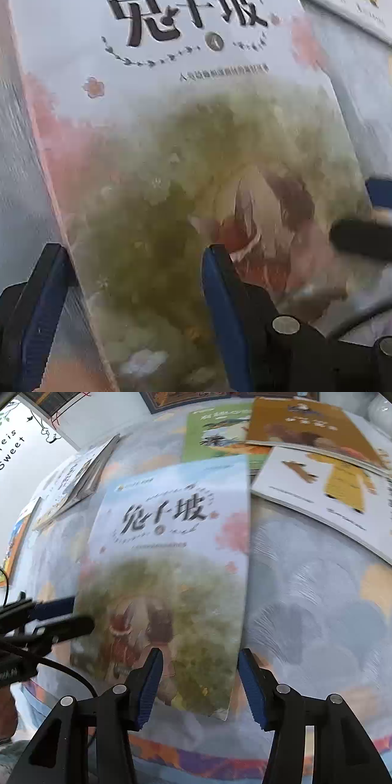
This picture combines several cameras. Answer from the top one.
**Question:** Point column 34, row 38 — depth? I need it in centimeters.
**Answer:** 12.0 centimeters.

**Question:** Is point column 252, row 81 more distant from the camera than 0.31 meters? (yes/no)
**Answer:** No.

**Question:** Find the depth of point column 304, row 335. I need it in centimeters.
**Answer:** 7.7 centimeters.

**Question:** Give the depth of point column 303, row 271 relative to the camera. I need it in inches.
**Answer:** 6.5 inches.

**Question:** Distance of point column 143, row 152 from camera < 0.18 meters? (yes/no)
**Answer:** Yes.

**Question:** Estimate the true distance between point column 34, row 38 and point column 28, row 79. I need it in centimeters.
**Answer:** 1.8 centimeters.

